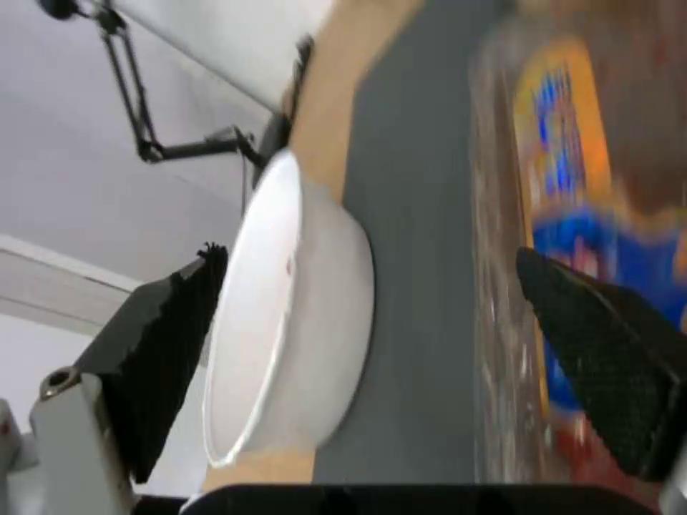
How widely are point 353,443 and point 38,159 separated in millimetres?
904

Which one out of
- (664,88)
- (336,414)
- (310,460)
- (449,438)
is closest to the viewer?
(664,88)

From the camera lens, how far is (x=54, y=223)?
79.3 centimetres

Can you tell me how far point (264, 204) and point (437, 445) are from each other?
276mm

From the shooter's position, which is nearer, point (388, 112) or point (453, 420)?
point (453, 420)

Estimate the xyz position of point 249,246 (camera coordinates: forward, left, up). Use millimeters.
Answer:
(431, 116, 9)

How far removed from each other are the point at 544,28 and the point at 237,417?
36.3 cm

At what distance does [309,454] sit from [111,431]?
0.327 metres

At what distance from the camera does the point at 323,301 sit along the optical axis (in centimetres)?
26.3

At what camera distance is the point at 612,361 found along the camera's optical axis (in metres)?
0.080

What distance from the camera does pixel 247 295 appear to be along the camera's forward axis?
1.434 feet

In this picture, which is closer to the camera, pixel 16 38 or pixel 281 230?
pixel 281 230

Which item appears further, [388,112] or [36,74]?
[36,74]

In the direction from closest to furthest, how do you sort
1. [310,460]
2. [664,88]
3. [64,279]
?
1. [664,88]
2. [310,460]
3. [64,279]

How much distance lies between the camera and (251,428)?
0.251 meters

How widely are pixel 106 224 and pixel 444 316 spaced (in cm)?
89.9

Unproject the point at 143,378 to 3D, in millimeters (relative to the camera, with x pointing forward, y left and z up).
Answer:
(78, 45, -21)

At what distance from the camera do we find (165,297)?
91 millimetres

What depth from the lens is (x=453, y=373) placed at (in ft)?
0.771

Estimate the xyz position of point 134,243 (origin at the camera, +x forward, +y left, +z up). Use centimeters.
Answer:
(89.0, 53.5, 2.3)

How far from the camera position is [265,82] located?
0.840 m

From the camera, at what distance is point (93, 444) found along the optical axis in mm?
61

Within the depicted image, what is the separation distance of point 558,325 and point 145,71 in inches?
36.67
